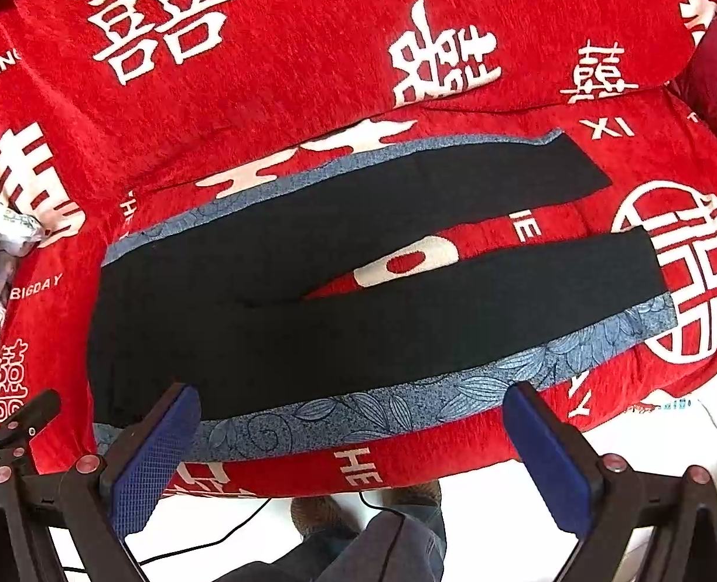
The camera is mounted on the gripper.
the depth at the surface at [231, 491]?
16.1 inches.

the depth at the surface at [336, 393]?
14.6 inches.

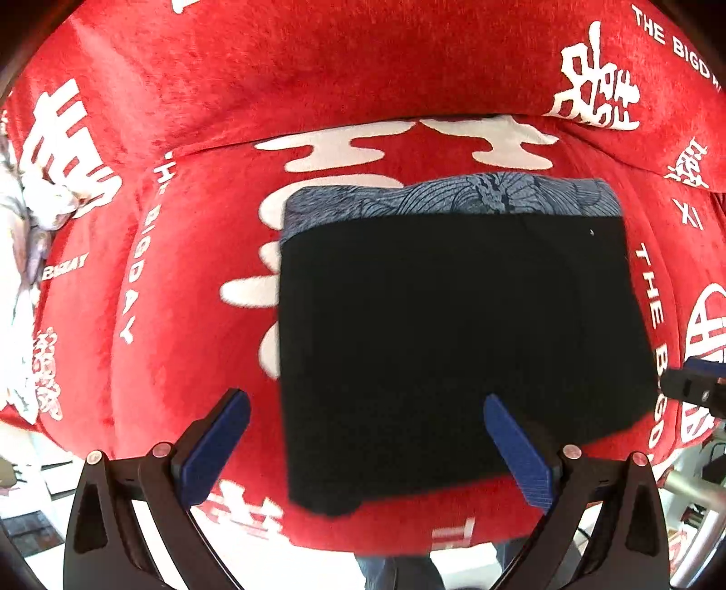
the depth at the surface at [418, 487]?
5.1 inches.

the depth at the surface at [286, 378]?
6.1 inches.

